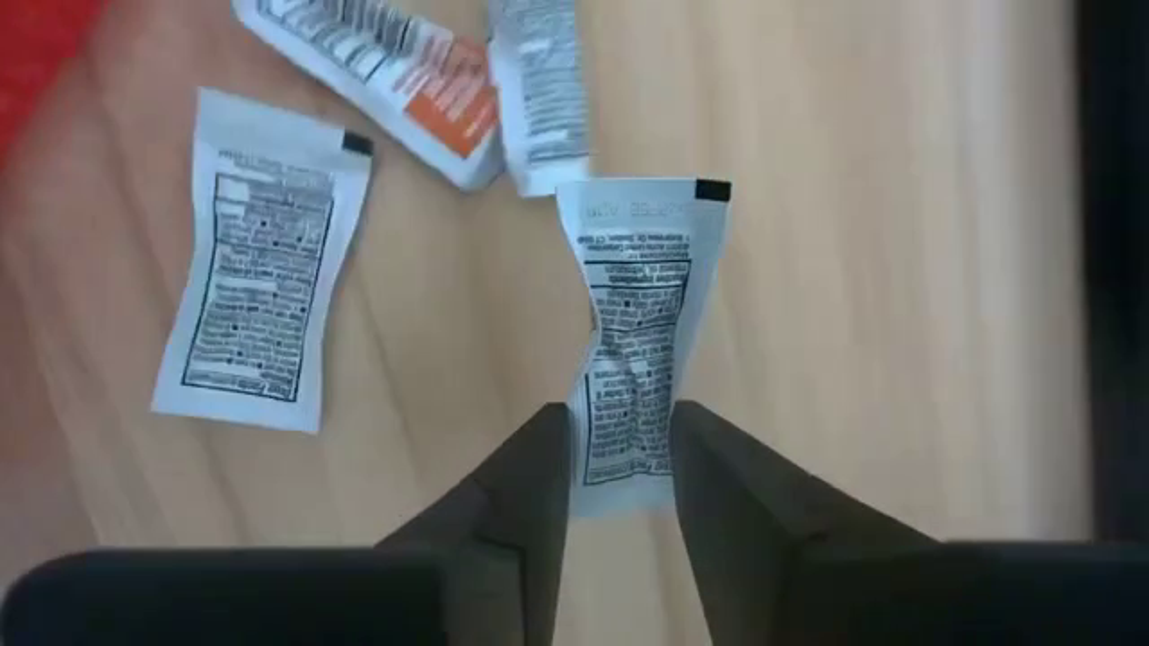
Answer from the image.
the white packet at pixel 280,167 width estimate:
2.7 cm
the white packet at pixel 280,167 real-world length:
6.2 cm
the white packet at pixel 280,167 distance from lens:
11.1 cm
